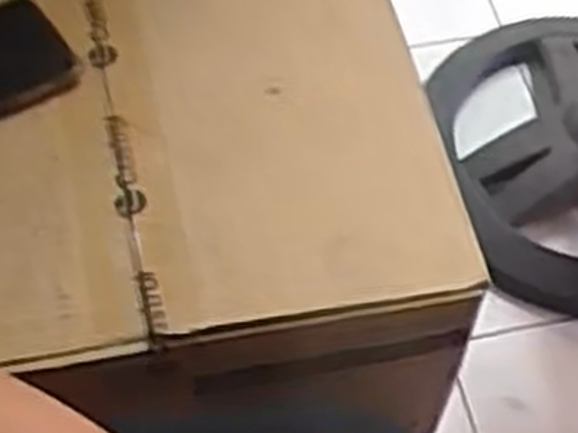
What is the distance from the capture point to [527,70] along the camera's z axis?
1440 millimetres

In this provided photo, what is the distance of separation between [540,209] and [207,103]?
636mm

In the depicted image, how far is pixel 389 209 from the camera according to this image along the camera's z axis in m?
0.720

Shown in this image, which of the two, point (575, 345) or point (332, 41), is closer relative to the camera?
point (332, 41)

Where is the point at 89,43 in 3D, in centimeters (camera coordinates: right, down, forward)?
(-13.2, -11.4, 79.8)

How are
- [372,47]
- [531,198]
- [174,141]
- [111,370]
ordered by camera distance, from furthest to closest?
[531,198] > [372,47] > [174,141] > [111,370]

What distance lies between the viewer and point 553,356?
1.219 m

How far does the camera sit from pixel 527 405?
1190mm

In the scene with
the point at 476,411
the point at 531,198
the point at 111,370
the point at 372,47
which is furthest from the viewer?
the point at 531,198

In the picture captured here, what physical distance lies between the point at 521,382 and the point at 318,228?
0.562 meters

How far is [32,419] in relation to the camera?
0.458m

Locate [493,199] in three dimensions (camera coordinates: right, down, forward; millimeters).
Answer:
(232, -19, 1323)

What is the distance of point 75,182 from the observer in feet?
2.391

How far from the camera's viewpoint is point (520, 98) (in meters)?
1.397

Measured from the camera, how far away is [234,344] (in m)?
0.678

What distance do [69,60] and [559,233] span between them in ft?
2.247

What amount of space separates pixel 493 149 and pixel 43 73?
2.228 feet

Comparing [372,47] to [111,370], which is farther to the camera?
[372,47]

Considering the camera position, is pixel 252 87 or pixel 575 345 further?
pixel 575 345

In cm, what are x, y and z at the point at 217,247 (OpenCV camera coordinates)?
(-4.3, 1.9, 70.5)

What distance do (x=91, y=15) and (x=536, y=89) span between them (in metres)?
0.742

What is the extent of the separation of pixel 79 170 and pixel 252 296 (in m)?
0.141

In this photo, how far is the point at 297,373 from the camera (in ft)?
2.413
